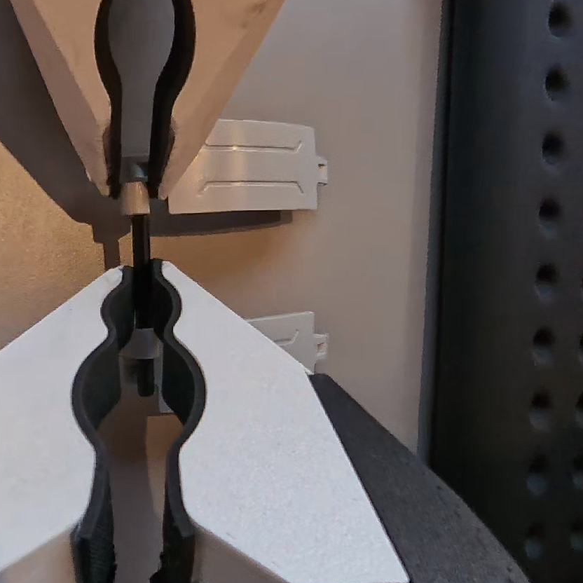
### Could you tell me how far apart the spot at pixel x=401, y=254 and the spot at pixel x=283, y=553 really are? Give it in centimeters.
15.5 cm.

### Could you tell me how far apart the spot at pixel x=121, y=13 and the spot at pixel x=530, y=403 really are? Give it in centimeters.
17.9 cm.

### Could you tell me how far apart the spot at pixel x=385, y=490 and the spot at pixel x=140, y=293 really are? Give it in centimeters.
7.7 cm.

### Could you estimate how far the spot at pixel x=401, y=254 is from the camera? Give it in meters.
0.213 m.

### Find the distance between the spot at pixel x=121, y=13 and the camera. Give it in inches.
6.1 in.

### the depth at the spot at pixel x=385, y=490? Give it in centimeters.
8.0 cm.

